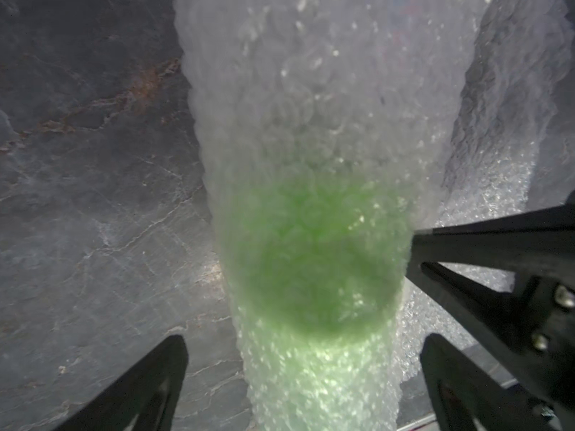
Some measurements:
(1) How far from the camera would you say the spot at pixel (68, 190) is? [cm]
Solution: 13.1
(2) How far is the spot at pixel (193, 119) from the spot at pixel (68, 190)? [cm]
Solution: 7.3
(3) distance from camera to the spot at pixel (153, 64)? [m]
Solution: 0.121
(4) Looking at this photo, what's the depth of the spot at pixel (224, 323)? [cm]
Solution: 17.7
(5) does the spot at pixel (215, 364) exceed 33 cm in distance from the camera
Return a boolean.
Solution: False
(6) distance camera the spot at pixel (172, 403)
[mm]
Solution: 90
